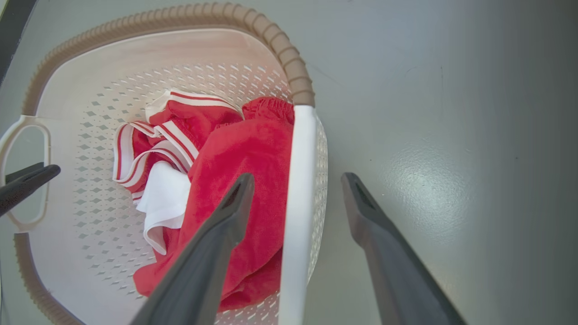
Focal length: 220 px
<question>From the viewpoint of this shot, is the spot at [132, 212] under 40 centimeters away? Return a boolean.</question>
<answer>true</answer>
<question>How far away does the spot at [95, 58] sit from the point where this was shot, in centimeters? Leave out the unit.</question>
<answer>18.5</answer>
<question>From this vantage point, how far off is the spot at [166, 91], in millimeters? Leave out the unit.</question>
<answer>229</answer>
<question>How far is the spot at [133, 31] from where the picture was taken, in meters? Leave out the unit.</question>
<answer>0.163</answer>
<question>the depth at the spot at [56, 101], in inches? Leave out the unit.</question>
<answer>8.0</answer>
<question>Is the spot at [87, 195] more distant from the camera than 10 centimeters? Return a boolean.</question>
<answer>true</answer>
